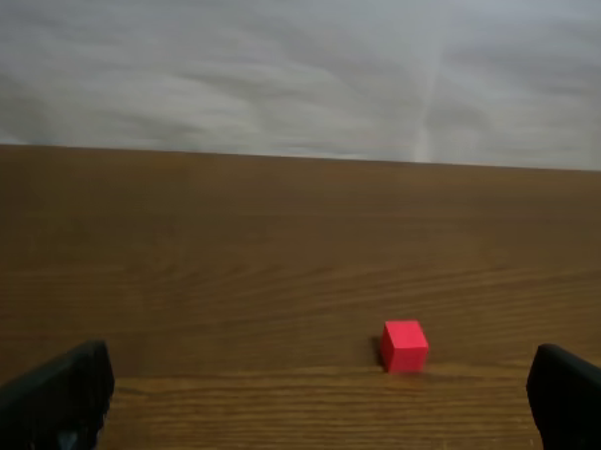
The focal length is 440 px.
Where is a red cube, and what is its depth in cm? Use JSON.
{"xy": [402, 342], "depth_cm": 31.4}
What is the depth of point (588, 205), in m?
0.608
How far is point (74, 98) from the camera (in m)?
0.573
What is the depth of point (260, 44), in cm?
56.9
